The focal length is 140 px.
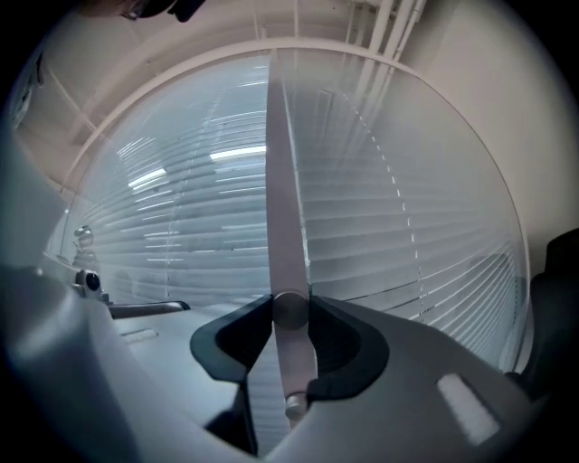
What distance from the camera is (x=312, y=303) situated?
9.1cm

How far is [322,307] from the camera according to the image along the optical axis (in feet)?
0.26

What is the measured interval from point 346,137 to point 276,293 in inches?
10.45

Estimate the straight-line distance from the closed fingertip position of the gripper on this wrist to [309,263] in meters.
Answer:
0.05

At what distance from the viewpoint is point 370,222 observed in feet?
0.53

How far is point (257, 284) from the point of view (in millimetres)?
145

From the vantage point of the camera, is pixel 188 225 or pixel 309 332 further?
pixel 188 225

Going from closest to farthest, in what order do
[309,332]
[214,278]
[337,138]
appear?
1. [309,332]
2. [214,278]
3. [337,138]

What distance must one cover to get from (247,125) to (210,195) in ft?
0.54

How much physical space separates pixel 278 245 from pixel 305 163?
13.9cm

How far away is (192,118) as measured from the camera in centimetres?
25.3

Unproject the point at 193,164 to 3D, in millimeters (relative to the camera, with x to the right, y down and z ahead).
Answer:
(-172, -114, 198)

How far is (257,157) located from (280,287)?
187mm

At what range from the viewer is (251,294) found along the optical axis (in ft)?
0.47

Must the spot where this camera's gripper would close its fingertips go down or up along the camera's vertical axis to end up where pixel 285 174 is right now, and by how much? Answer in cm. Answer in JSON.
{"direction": "up", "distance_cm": 10.1}

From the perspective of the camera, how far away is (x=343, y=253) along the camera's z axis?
150 mm

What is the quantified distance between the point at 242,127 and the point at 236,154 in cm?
8.0

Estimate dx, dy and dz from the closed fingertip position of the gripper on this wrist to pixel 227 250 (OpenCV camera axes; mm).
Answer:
(-70, -26, 50)

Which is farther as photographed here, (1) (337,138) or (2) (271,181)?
(1) (337,138)

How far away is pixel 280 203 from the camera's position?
0.11 meters

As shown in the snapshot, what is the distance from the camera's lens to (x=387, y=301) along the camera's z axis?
0.14 meters

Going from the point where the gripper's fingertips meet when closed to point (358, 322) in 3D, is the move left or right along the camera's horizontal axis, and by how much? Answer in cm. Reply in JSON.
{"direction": "right", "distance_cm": 4.1}

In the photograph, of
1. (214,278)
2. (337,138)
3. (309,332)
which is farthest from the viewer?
(337,138)

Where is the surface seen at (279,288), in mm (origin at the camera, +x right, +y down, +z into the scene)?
(-9, 47, 101)

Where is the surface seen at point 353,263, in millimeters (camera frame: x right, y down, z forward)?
(72, 40, 147)

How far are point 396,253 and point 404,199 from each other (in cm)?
9.1

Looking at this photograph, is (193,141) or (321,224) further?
(193,141)
